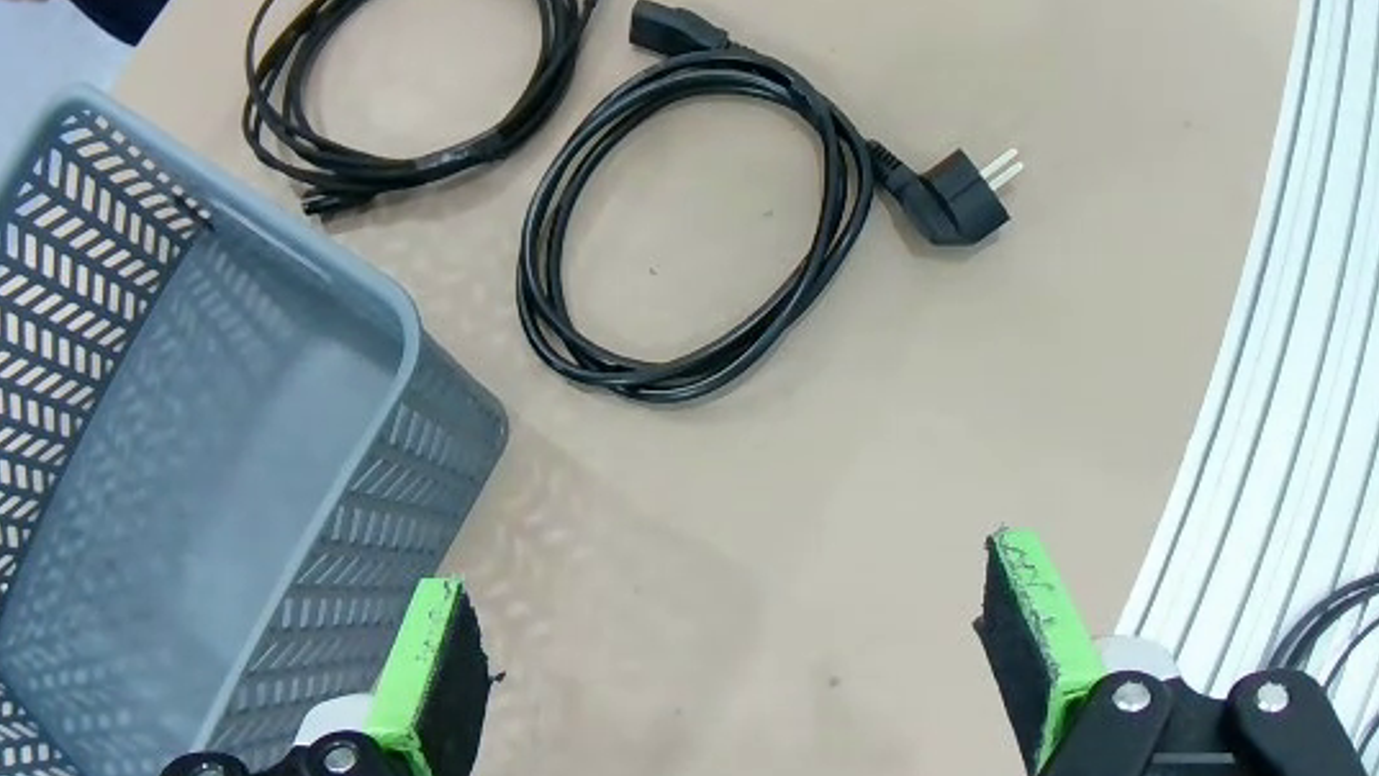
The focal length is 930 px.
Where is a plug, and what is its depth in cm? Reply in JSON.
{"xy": [951, 204], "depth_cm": 36.8}
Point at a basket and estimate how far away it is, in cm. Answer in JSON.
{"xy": [199, 448], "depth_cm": 38.4}
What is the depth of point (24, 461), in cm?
35.3
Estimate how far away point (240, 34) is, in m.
0.455
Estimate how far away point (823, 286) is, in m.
0.380
